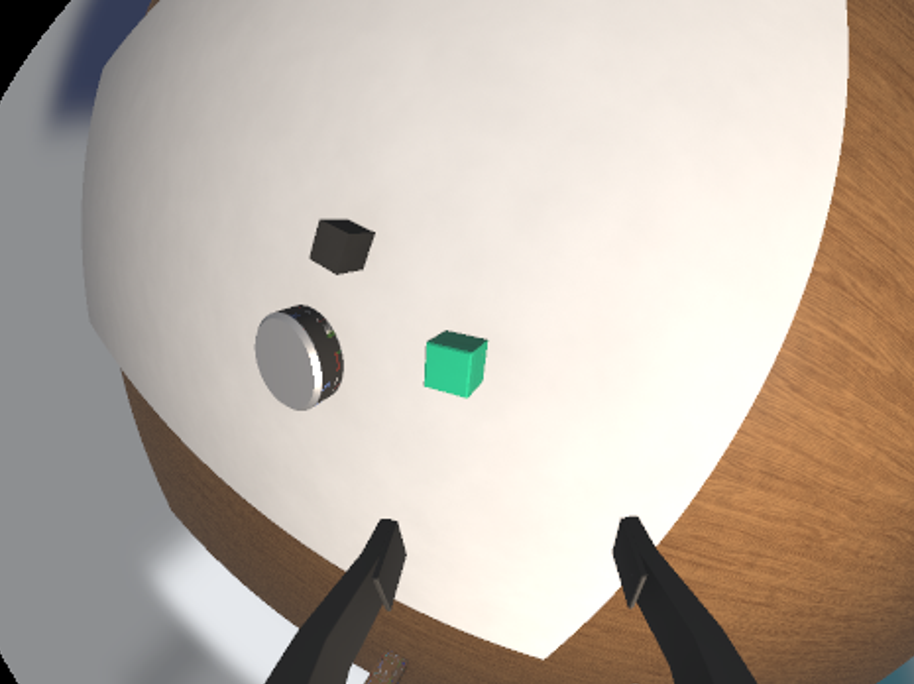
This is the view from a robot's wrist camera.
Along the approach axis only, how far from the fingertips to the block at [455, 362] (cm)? 9.4 cm
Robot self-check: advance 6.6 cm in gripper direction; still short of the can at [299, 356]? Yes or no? Yes
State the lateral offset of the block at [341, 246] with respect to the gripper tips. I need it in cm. Left: 10.7 cm
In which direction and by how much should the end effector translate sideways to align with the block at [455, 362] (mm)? Left: 31 mm
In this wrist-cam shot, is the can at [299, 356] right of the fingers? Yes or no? No
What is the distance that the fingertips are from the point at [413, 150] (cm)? 22.8 cm
